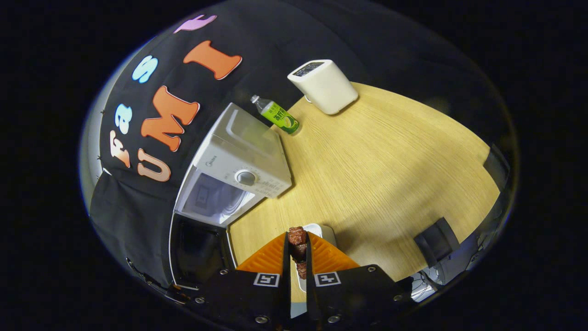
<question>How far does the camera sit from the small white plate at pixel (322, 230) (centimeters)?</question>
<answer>approx. 20.8 centimeters</answer>
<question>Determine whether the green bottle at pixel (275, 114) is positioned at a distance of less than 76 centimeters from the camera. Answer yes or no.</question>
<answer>yes</answer>
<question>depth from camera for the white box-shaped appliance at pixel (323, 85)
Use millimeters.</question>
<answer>approx. 328 millimeters</answer>
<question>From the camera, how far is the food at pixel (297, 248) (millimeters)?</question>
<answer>approx. 112 millimeters</answer>
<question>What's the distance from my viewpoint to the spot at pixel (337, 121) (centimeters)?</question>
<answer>approx. 40.8 centimeters</answer>
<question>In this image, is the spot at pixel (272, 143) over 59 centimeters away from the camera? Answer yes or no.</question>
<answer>no</answer>
